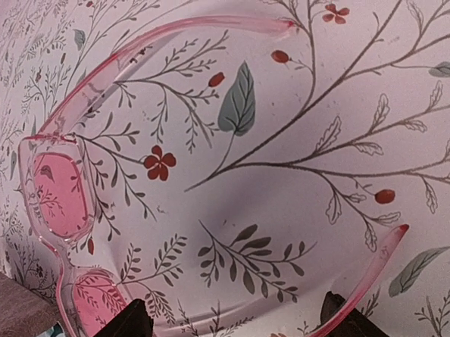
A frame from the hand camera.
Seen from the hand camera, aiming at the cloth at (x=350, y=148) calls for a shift up.
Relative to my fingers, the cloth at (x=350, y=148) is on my right.
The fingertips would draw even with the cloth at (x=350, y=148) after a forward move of 25 mm.
